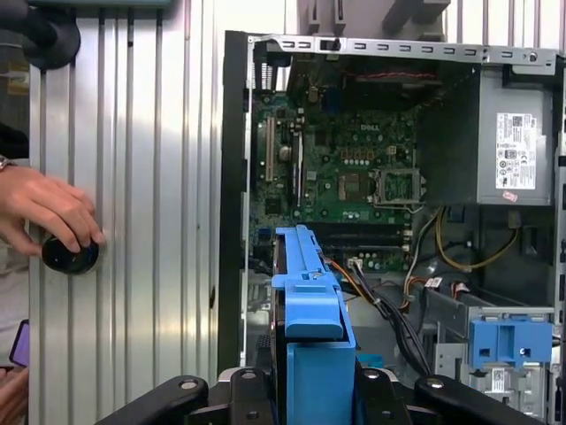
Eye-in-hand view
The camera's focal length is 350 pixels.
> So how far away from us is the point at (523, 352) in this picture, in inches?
Estimated at 13.8 in.
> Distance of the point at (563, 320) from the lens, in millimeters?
Looks like 352 mm.
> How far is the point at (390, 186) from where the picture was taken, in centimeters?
Somewhere near 49.0 cm.
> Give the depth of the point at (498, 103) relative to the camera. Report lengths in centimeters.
Roughly 35.5 cm from the viewpoint.
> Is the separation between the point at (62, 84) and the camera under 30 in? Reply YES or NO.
YES.
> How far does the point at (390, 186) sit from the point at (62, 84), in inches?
I get 19.0 in.
